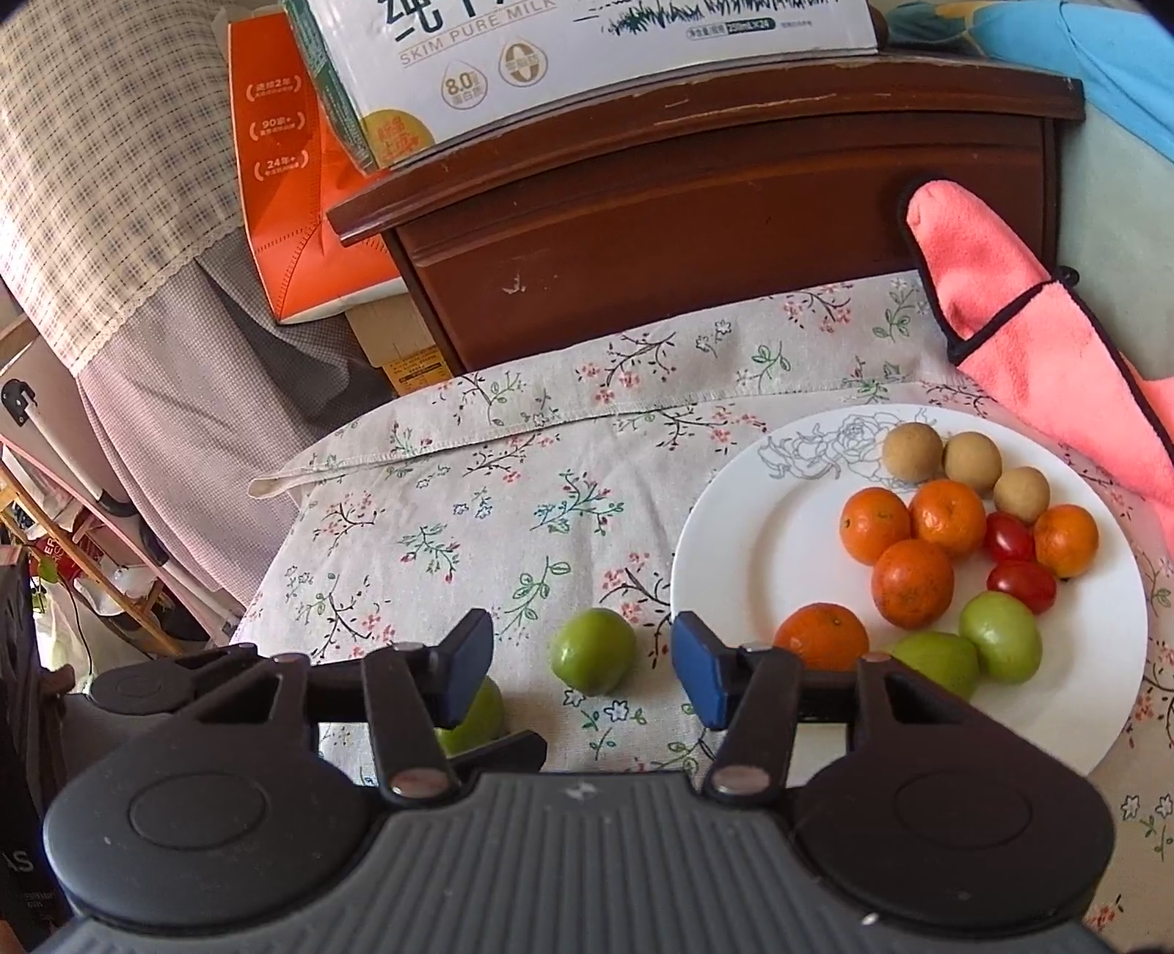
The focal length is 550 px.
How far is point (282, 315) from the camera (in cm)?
44.5
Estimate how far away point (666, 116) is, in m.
0.228
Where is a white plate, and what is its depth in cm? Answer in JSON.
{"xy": [760, 551], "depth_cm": 21.3}
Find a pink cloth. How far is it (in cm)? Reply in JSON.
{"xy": [1021, 332], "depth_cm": 22.0}
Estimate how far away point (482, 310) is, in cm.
34.1
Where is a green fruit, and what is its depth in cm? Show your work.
Pixel: (593, 650)
Edges: (566, 684), (621, 616)
Size in pixels = sqrt((621 - 566)**2 + (684 - 616)**2) = 87 px
True size ~ 3.2 cm
Depth = focal length * true size / size in pixels = 550 * 3.2 / 87 = 20.2 cm
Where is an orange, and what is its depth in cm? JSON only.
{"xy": [874, 518], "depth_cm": 18.0}
